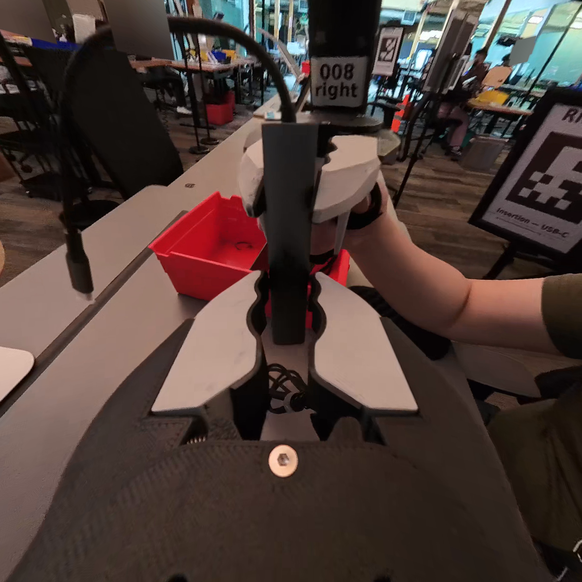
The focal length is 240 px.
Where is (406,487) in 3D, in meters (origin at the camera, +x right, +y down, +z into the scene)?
(0.022, 0.037, 0.046)

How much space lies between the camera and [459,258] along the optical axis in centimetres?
188.1

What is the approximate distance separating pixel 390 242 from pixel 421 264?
6.9cm

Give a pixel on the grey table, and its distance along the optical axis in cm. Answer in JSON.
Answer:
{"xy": [94, 330], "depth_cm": 36.3}

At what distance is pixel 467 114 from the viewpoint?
11.549 ft

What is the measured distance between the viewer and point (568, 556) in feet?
0.801

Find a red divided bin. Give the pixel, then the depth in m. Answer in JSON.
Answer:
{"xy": [201, 271], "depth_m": 0.360}

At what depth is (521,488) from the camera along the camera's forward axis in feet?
0.990

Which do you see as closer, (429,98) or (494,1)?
(429,98)

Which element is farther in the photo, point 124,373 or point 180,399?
point 124,373

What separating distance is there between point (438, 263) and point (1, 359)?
1.970 ft

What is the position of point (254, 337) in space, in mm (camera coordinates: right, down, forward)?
(-13, 16, 84)

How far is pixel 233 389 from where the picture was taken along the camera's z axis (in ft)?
0.222

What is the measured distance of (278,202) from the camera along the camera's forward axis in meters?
0.105

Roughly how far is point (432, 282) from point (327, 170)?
298mm

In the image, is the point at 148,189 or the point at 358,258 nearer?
the point at 358,258

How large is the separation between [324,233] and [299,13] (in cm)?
735.3

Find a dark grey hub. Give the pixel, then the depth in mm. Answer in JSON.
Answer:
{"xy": [288, 204], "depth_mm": 105}

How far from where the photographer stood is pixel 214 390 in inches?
2.67

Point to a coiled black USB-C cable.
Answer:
[285, 387]

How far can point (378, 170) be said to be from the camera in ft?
0.405

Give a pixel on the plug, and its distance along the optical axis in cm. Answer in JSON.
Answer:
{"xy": [78, 277], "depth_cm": 13.1}
